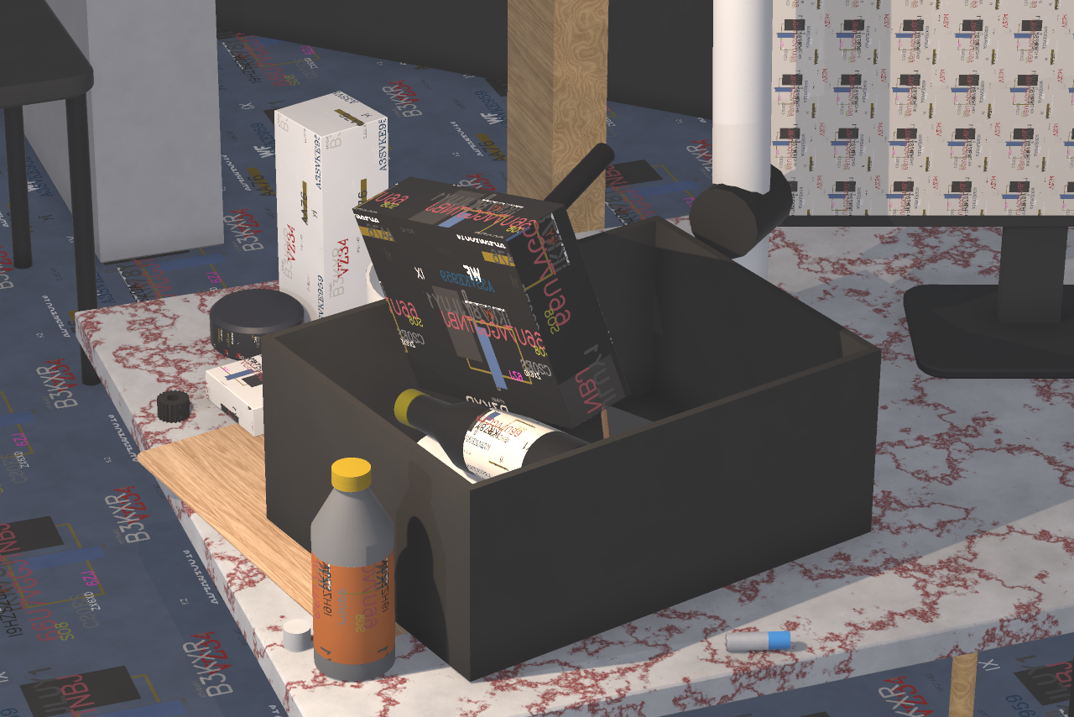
The camera sees the surface at 363,303 at a depth of 10.9 feet.
The cap at 297,635 sits 9.3 feet from the camera.
The distance between the lens and the box at 321,197 is 10.6 feet.
The distance from the cap at 297,635 to the battery at 757,641 is 1.2 feet.
The battery at 757,641 appears at a camera distance of 9.3 feet.
In camera coordinates, the surface at 686,253 has a depth of 10.2 feet.
A straight line from the box at 321,197 to the surface at 595,112 would be 4.8 feet long.
